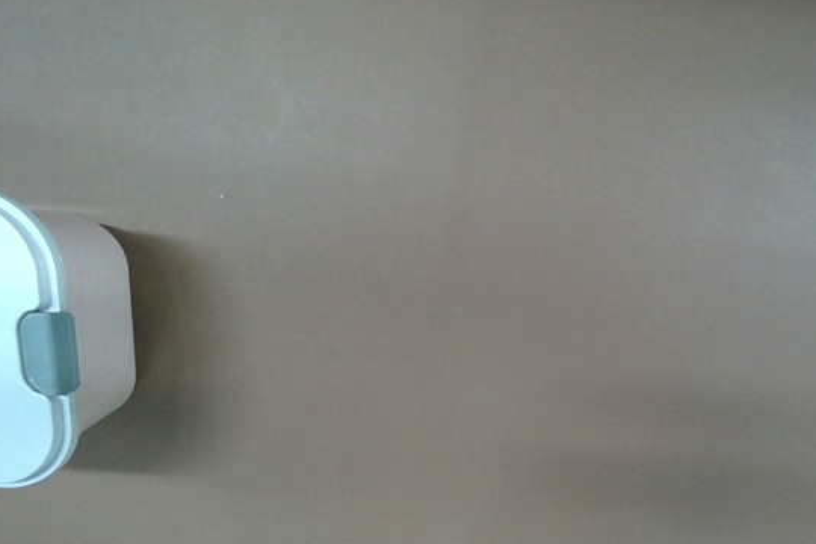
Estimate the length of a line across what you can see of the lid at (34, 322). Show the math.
Real size ≈ 20.9 cm
Edges: (34, 219), (34, 481)
Size in the image = 481 − 219 = 262 px
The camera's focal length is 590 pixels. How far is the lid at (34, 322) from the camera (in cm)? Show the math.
Distance from the camera = focal length × real size ÷ size in the image = 590 × 20.9 ÷ 262 = 47.1 cm
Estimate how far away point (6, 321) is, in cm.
43.4
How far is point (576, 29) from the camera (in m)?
0.529
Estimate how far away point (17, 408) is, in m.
0.448
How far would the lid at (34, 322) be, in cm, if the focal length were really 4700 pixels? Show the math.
Distance from the camera = focal length × real size ÷ size in the image = 4700 × 20.9 ÷ 262 = 374.9 cm
